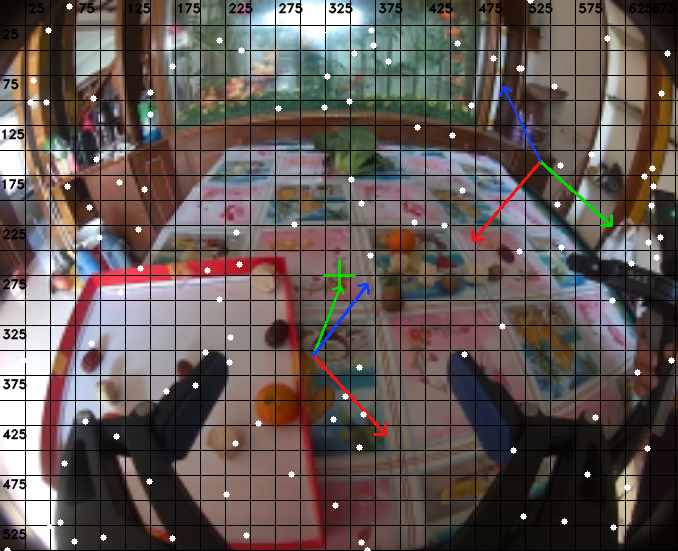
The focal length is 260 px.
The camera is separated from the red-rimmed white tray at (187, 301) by 24.3 centimeters.
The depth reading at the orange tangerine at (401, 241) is 29.9 centimeters.
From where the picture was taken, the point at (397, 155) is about 57.0 centimeters away.
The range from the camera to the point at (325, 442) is 16.6 centimeters.
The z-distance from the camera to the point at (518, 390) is 18.6 centimeters.
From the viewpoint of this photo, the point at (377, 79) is 106.0 centimeters away.
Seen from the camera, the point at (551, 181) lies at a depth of 121.9 centimeters.
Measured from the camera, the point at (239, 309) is 24.4 centimeters away.
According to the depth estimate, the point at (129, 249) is 126.3 centimeters from the camera.
